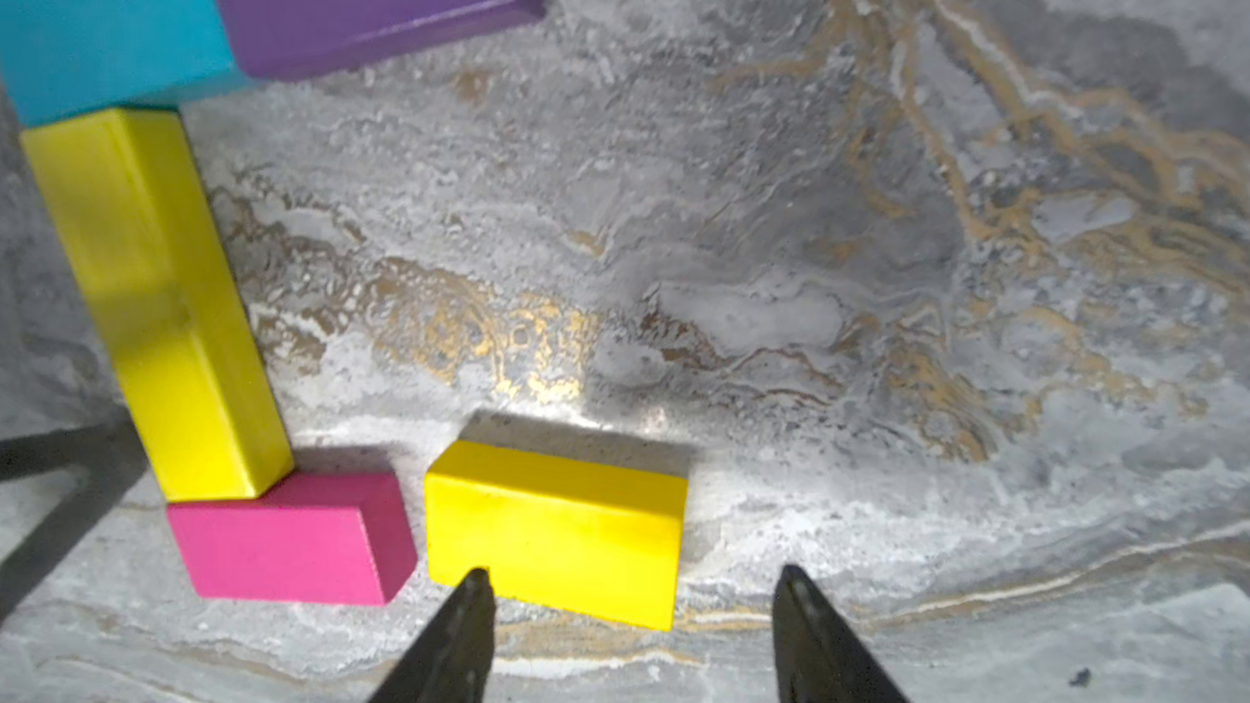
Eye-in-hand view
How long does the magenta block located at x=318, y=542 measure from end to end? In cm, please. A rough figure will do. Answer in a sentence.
The longest visible dimension of the magenta block located at x=318, y=542 is 6 cm.

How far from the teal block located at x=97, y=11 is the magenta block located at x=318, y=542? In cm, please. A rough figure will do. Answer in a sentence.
In the real scene, the magenta block located at x=318, y=542 and the teal block located at x=97, y=11 are separated by 12 cm, point to point.

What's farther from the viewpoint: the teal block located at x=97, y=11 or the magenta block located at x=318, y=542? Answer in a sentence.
For the teal block located at x=97, y=11 versus the magenta block located at x=318, y=542, the deeper object is the magenta block.

